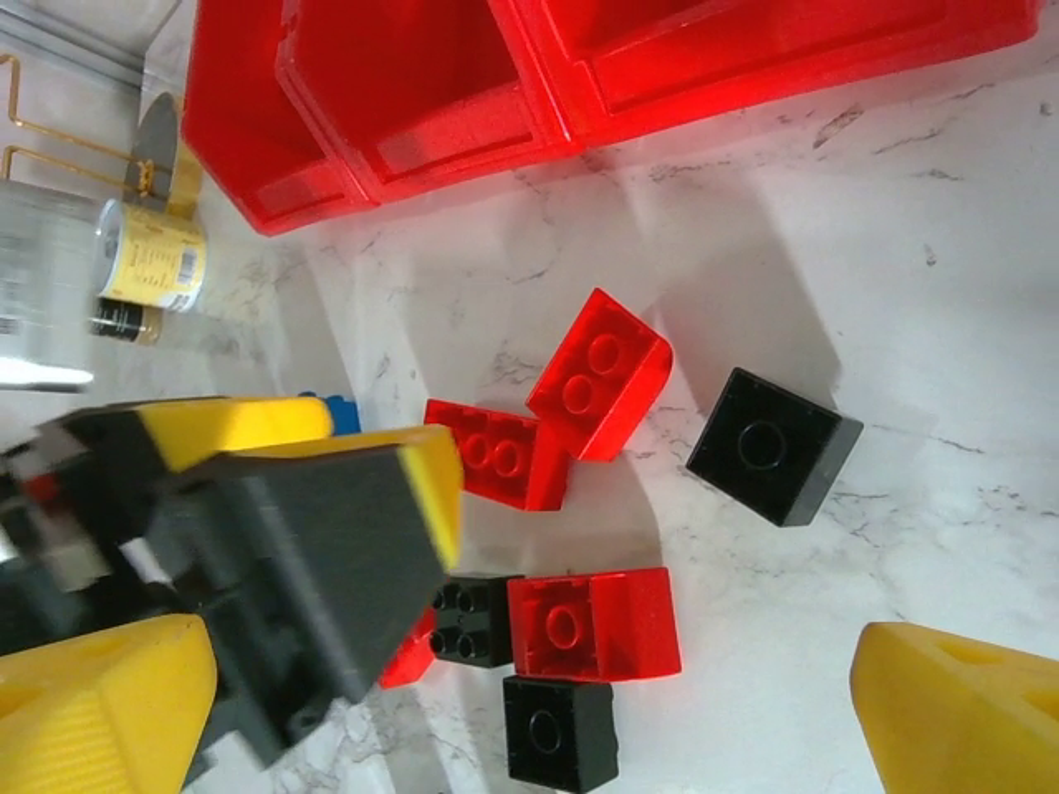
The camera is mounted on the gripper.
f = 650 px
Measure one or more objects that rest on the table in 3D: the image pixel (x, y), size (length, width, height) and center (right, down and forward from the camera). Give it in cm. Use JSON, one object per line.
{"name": "black toy block", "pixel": [778, 452], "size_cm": [3.3, 3.1, 2.5], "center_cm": [6.8, 1.4, 17.6]}
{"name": "red toy block", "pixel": [606, 627], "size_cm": [5.3, 3.1, 2.4], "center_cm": [2.1, 7.3, 21.1]}
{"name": "red toy block", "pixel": [609, 369], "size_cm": [4.7, 3.5, 2.3], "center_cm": [2.7, -0.5, 21.8]}

